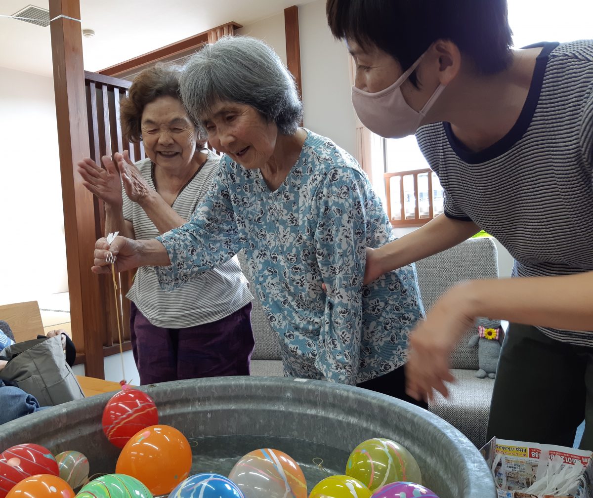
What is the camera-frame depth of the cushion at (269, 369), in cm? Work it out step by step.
Edge pixels: (250, 368), (283, 368)
Real span across the line of sight ≈ 15.7 cm
Span in pixels = 283 - 250 = 33 px
Focal length ≈ 490 px
Depth = focal length · real span / span in pixels = 490 · 15.7 / 33 = 233.1 cm
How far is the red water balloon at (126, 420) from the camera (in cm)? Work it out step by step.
Edge pixels: (102, 430), (151, 397)
Real span across the line of sight ≈ 11.0 cm
Span in pixels = √((151 - 102)² + (430 - 397)²) = 59 px
Depth = focal length · real span / span in pixels = 490 · 11.0 / 59 = 91.4 cm
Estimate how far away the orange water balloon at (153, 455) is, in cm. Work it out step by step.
Edge pixels: (128, 440), (187, 476)
Real span across the line of sight ≈ 11.2 cm
Span in pixels = √((187 - 128)² + (476 - 440)²) = 69 px
Depth = focal length · real span / span in pixels = 490 · 11.2 / 69 = 79.5 cm
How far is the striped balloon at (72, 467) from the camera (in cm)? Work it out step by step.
Edge pixels: (73, 450), (73, 489)
Real span across the line of sight ≈ 6.6 cm
Span in pixels = 489 - 450 = 39 px
Depth = focal length · real span / span in pixels = 490 · 6.6 / 39 = 82.9 cm
